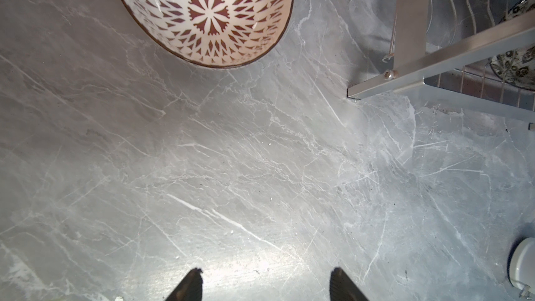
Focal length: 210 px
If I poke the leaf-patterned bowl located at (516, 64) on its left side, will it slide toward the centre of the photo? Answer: no
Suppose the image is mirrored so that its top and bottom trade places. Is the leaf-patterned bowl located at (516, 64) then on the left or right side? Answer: right
